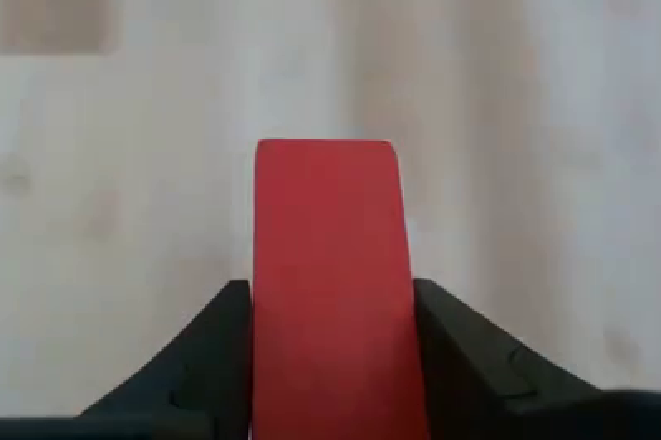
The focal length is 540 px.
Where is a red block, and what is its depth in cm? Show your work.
Pixel: (337, 399)
Edges: (255, 310), (413, 310)
Apparent size = 413 - 255 = 158 px
Real size ~ 2.7 cm
Distance = focal length * real size / apparent size = 540 * 2.7 / 158 = 9.2 cm
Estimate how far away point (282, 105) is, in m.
0.20
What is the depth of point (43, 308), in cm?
18.1
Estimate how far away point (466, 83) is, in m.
0.21
